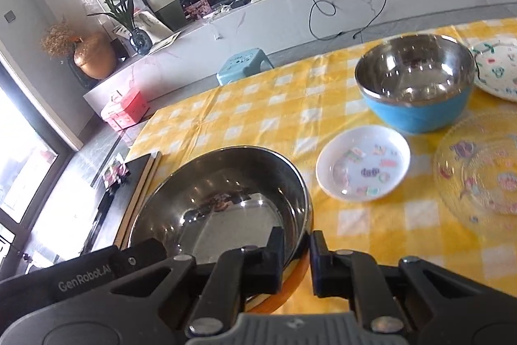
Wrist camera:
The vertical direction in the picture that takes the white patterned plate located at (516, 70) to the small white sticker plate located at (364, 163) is down.
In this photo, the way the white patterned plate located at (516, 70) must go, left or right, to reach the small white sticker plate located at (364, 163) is left.
